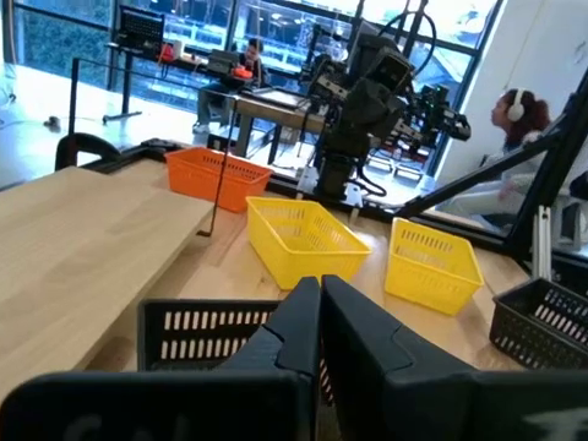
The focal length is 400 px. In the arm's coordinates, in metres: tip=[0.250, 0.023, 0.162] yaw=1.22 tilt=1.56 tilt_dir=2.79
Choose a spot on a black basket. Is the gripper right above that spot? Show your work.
Black basket: at (570, 342)
Where the gripper would land: below the image
Offset right in the image ≈ 0.321 m
Offset up in the image ≈ 0.236 m
Image right, in the arm's axes = (cos(yaw), sin(yaw)) = (cos(1.22), sin(1.22)) = (0.344, 0.939)
Image up, in the arm's axes = (-sin(yaw), cos(yaw)) = (-0.939, 0.344)
Move = offset right × image right + offset up × image up = 0.321 × (0.344, 0.939) + 0.236 × (-0.939, 0.344) = (-0.111, 0.383) m
Goal = tip + move = (0.250, 0.023) + (-0.111, 0.383) = (0.139, 0.406) m
Length of the move = √((-0.111)² + 0.383²) = 0.399 m
Lined up (within 0.02 m)? 0.399 ≥ 0.02, so no
